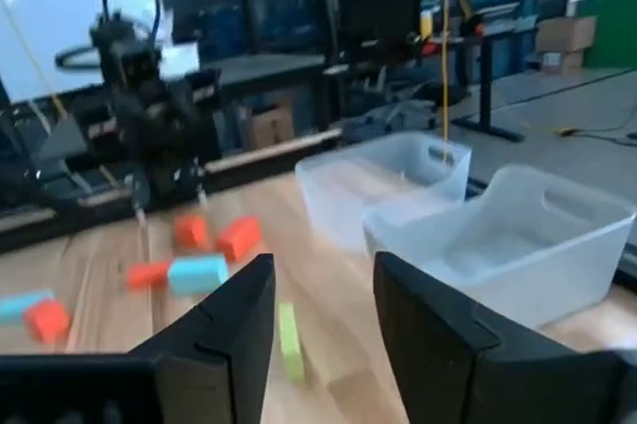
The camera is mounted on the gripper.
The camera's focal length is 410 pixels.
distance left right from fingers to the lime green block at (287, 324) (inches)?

Left: 0.5in.

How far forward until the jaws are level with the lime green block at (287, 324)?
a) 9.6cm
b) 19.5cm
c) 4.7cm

b)

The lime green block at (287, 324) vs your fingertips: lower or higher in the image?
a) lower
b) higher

a)

